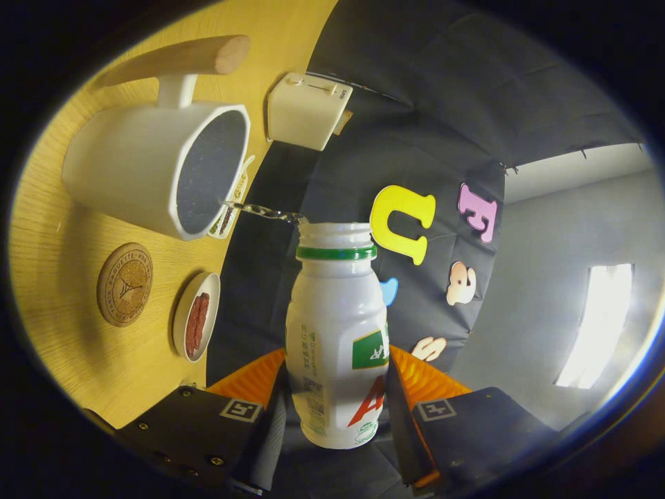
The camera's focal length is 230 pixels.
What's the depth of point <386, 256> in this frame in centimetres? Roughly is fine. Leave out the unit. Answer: 77
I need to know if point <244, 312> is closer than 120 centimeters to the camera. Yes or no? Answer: Yes.
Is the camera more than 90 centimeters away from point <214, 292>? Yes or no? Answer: No.
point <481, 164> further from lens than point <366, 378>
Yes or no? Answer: Yes.
